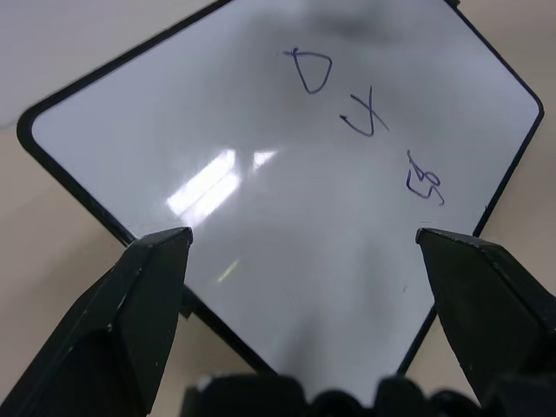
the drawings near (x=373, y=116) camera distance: 18 centimeters
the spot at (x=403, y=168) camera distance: 18 centimeters
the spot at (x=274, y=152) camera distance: 15 centimeters
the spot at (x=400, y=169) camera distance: 18 centimeters
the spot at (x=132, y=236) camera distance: 12 centimeters
